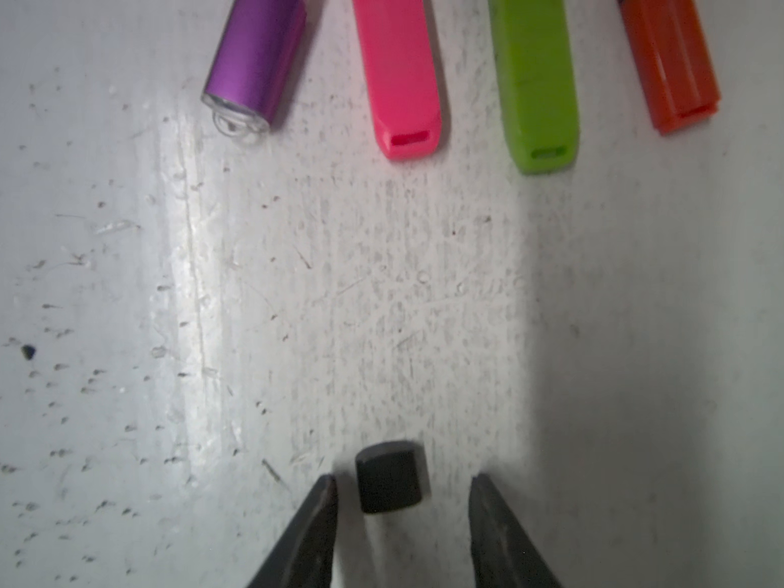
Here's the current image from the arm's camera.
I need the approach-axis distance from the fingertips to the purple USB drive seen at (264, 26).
Approx. 0.043m.
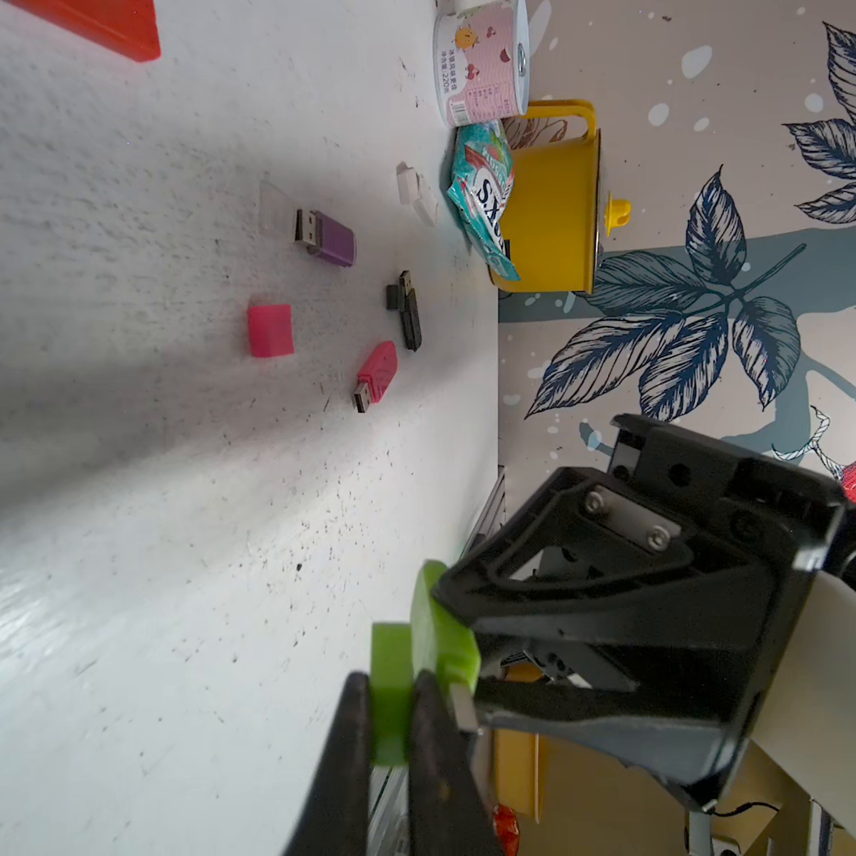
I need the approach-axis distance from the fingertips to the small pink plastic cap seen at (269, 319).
Approx. 0.111m.
